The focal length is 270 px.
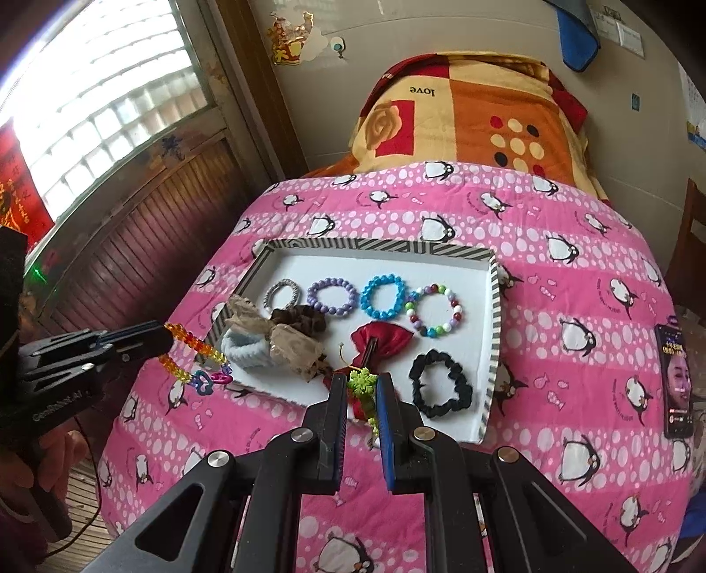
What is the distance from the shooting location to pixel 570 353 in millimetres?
231

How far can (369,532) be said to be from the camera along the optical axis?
0.597ft

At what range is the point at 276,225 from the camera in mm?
475

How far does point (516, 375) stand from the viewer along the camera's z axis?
0.784 feet

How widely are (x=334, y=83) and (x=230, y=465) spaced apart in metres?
0.847

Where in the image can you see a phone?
[677, 379]

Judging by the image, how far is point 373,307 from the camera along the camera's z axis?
0.328 meters

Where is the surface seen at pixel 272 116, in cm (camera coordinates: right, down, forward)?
(-24.8, -59.2, 63.4)

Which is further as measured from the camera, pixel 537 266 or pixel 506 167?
pixel 506 167

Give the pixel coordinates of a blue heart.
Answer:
(204, 382)

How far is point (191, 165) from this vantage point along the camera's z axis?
1.616 feet

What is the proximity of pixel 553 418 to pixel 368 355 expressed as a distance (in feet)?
0.670

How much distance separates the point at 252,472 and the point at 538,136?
63.2 cm

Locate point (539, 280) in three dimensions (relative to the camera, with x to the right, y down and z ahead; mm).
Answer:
(239, -43, 294)

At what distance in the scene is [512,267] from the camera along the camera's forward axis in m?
0.316

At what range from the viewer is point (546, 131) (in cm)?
35.6

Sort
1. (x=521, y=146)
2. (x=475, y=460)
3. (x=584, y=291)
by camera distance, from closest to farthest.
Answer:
(x=475, y=460) → (x=584, y=291) → (x=521, y=146)

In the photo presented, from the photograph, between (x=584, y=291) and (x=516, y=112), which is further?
(x=516, y=112)

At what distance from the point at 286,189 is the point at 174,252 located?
0.299 m
